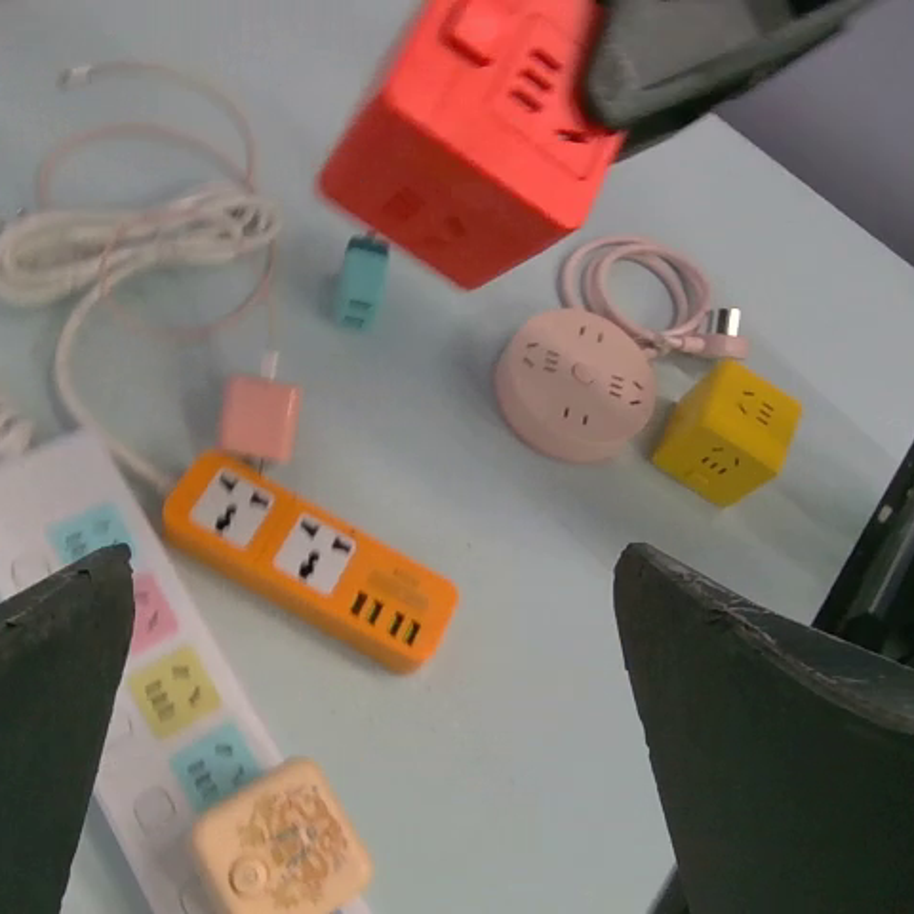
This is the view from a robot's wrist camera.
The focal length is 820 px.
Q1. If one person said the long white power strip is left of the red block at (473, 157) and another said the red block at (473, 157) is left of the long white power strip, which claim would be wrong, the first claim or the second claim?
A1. The second claim

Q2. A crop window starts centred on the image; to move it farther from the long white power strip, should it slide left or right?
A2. Right

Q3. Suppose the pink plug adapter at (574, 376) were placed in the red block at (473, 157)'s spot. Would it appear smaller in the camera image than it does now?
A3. No

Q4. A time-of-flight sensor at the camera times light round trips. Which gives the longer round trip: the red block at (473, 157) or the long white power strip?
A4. The long white power strip

